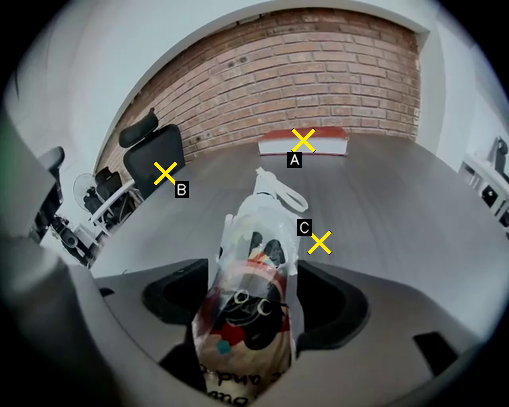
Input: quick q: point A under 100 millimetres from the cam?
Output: no
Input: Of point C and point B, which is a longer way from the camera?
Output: point B
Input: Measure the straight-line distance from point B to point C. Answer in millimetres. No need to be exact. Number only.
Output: 943
